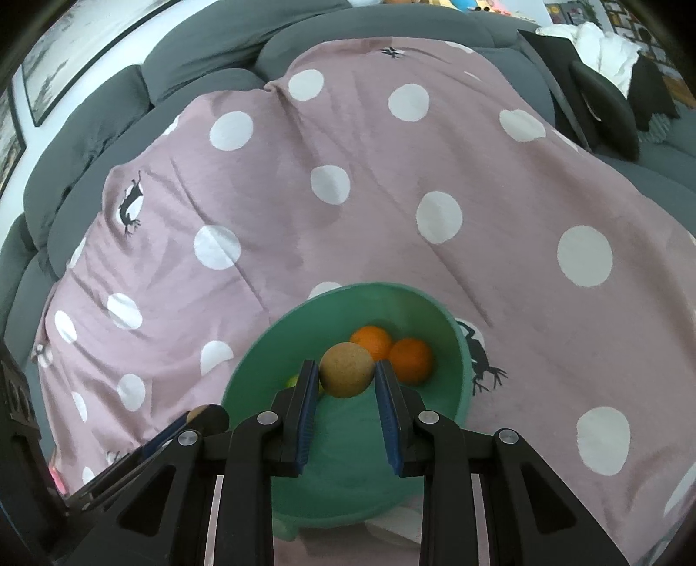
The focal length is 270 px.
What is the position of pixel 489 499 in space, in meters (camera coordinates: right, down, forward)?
(0.043, 0.061, 0.056)

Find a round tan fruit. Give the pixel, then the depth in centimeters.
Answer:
[347,370], 11.8 centimeters

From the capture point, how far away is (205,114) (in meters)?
0.306

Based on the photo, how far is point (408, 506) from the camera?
15.1cm

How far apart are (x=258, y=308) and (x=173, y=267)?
0.148 meters

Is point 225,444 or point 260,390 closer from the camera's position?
point 225,444

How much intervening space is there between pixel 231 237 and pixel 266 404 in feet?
0.776

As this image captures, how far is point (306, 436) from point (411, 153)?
1.212ft

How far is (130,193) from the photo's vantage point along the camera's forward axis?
307 millimetres

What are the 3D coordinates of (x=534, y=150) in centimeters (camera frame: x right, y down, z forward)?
(23.3, -18.2, 23.5)

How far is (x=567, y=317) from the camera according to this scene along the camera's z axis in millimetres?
205

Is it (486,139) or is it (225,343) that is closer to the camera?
(486,139)

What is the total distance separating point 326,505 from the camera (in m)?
0.165

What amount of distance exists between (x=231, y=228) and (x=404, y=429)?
0.359 metres

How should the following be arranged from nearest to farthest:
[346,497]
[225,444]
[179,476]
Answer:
[179,476]
[225,444]
[346,497]

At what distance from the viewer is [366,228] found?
0.388 m

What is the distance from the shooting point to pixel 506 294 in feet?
0.860

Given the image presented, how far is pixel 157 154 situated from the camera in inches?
12.12

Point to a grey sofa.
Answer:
[108, 108]
